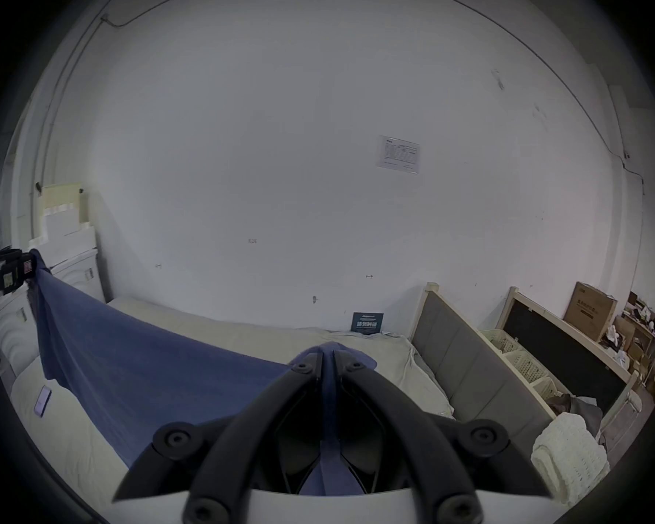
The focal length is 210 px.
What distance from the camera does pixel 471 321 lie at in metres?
1.191

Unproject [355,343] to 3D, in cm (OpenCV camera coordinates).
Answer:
(14.2, 41.7, 100.3)

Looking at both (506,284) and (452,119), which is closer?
(452,119)

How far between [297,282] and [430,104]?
1204mm

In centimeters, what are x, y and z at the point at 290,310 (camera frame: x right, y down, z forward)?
(-20.2, 26.1, 110.6)

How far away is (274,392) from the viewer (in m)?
0.067

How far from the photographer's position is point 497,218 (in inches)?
39.05

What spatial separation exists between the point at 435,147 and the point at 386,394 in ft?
3.867

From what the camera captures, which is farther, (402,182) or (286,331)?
(286,331)

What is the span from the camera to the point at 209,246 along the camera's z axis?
3.267 feet

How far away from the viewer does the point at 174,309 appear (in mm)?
1068

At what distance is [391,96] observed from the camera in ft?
2.647

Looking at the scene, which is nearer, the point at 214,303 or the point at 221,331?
the point at 221,331

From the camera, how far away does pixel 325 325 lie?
1140mm

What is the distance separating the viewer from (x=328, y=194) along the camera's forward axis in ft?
3.124

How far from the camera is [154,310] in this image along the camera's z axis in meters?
0.993

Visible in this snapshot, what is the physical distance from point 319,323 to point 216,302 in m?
0.607

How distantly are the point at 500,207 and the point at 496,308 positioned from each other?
733mm

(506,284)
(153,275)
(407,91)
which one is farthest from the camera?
(506,284)

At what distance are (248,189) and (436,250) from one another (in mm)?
1030

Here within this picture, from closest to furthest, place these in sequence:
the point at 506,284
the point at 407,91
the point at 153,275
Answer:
the point at 407,91
the point at 153,275
the point at 506,284

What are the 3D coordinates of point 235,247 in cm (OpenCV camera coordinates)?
(-47.1, -7.5, 100.3)

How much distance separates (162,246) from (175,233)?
5.56 inches
